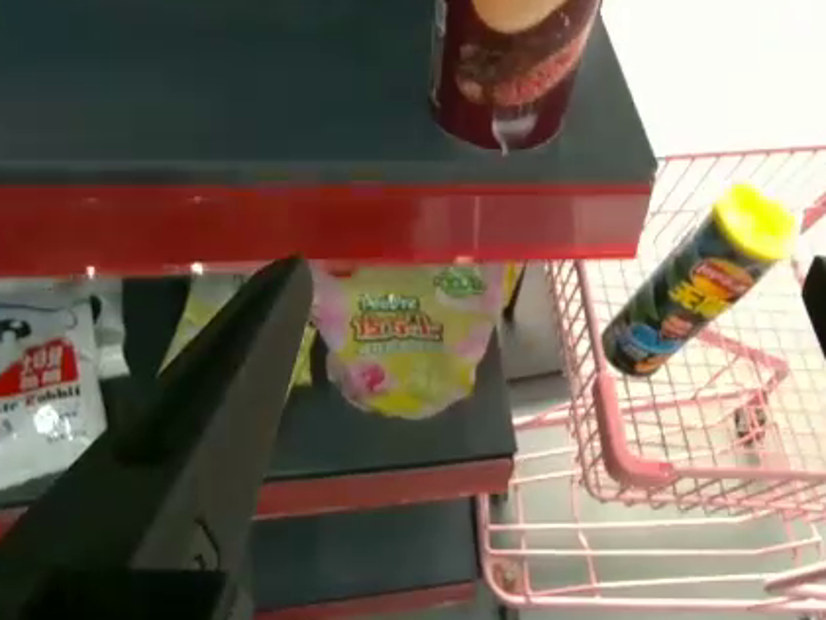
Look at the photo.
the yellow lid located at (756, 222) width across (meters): 0.06
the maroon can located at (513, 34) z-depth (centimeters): 24
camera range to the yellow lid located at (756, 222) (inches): 18
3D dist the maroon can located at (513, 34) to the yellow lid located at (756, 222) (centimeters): 29
